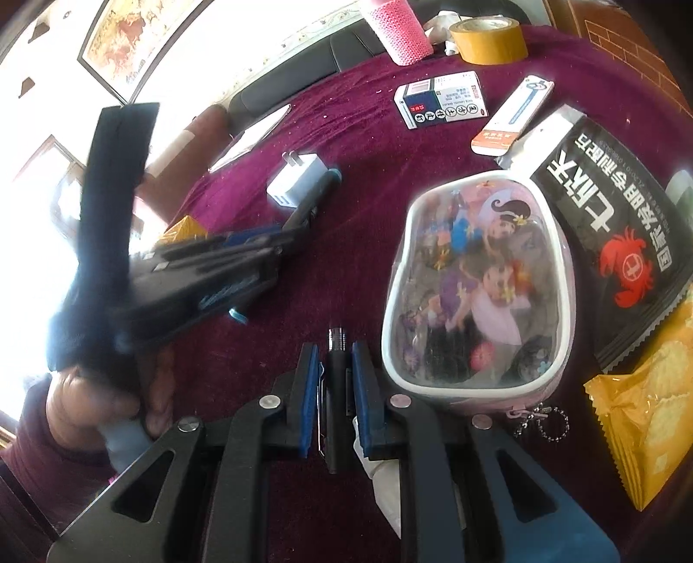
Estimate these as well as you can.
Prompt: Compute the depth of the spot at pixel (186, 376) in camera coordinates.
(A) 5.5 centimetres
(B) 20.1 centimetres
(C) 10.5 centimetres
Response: B

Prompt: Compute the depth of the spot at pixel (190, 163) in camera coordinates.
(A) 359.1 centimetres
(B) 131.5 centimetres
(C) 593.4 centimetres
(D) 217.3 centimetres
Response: B

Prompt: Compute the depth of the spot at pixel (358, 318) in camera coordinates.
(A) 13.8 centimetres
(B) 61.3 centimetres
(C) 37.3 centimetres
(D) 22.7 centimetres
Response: A

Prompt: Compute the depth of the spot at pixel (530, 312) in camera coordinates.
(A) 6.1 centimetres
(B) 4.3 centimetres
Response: A

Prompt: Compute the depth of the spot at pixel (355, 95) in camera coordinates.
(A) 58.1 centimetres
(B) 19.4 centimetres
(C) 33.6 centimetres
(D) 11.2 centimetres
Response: C

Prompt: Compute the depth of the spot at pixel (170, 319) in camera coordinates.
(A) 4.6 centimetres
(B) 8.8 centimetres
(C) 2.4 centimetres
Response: B

